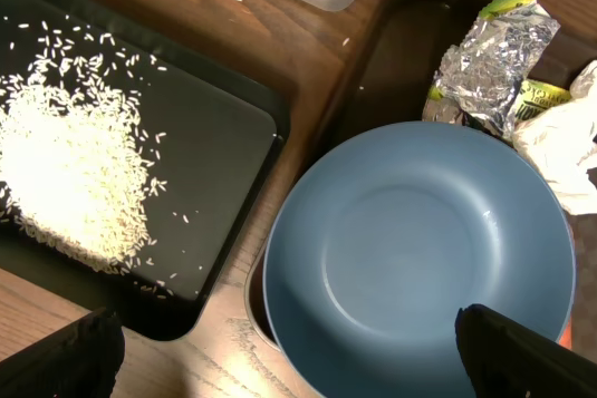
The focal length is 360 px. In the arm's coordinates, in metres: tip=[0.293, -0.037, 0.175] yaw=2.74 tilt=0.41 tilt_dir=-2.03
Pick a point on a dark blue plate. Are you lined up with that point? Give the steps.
Dark blue plate: pixel (420, 231)
Where the gripper would land: (280, 239)
Error right in the picture ≈ 0.106 m
Error up in the picture ≈ 0.001 m
Picture right, in the arm's axes = (cos(yaw), sin(yaw)) = (cos(2.74), sin(2.74)) = (-0.920, 0.391)
Picture up, in the arm's axes = (-sin(yaw), cos(yaw)) = (-0.391, -0.920)
Move = error right × picture right + error up × picture up = 0.106 × (-0.920, 0.391) + 0.001 × (-0.391, -0.920) = (-0.098, 0.041) m
Goal = tip + move = (0.293, -0.037) + (-0.098, 0.041) = (0.195, 0.004) m
Length of the move = √((-0.098)² + 0.041²) = 0.106 m
Lined up (within 0.02 m)? 0.106 ≥ 0.02, so no
